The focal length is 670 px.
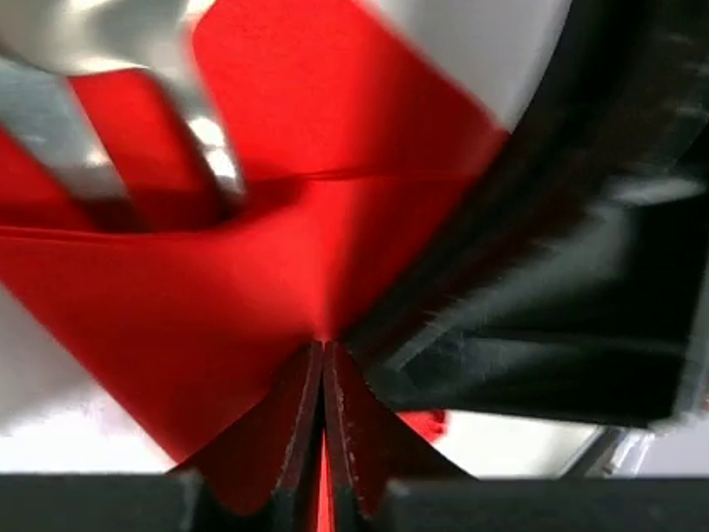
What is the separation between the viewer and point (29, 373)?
115 millimetres

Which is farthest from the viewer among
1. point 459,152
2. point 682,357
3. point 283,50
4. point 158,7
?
point 459,152

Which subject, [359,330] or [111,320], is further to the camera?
[359,330]

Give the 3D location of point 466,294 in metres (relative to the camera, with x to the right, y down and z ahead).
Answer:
(0.024, 0.006, 0.148)

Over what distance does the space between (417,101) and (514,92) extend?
5.8 centimetres

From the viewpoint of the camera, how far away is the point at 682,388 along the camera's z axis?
0.15 m

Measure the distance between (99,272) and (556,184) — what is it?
9.3 centimetres

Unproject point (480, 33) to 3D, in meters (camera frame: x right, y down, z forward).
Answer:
(0.033, -0.061, 0.178)

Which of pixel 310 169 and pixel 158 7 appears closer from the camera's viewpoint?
pixel 158 7

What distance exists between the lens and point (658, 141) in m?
0.12

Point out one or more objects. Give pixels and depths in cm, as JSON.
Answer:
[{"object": "napkin", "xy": [223, 288], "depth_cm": 12.4}]

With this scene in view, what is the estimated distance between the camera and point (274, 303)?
13.5 cm

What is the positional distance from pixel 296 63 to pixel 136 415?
0.08m

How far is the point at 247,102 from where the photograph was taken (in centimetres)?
12.1

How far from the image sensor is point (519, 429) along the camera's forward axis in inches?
14.69

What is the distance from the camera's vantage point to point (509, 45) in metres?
0.19

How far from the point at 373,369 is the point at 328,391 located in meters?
0.04

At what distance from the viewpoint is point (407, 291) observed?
0.513 ft
